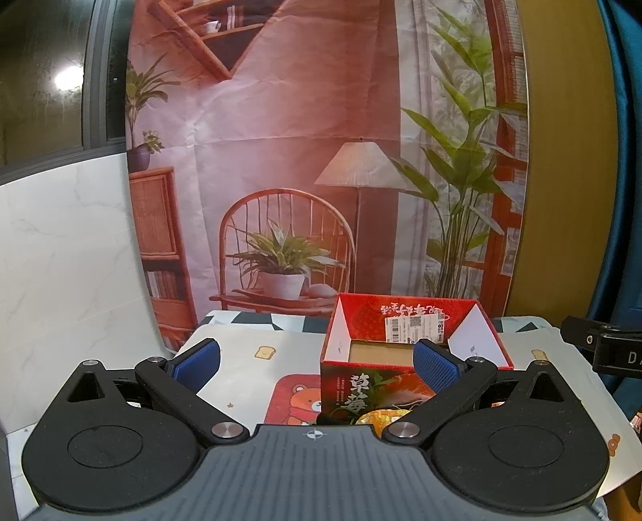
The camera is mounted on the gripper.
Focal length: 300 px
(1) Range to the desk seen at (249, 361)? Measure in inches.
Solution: approx. 24.0 inches
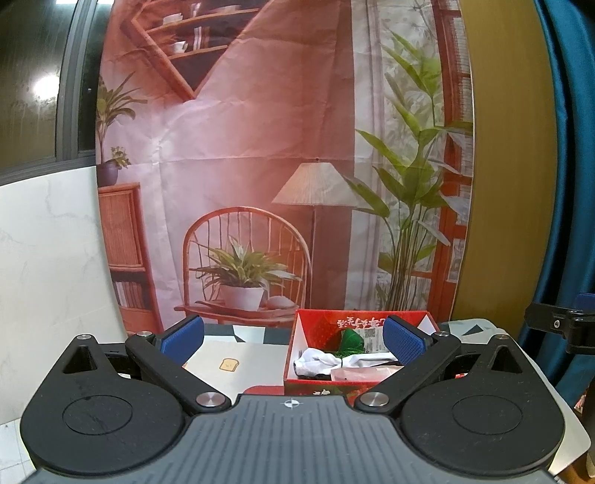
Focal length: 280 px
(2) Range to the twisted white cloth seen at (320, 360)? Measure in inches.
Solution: approx. 18.9 inches
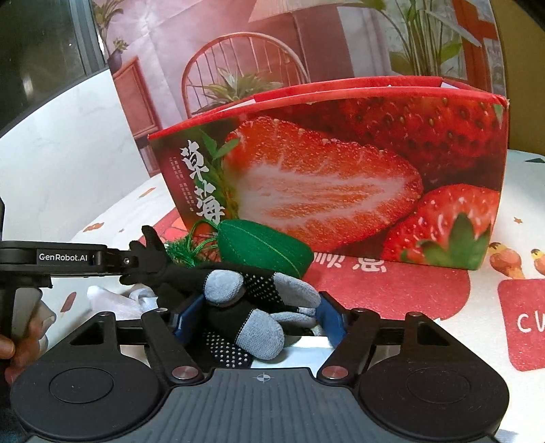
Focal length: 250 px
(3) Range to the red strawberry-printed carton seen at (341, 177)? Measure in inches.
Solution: approx. 6.3 inches
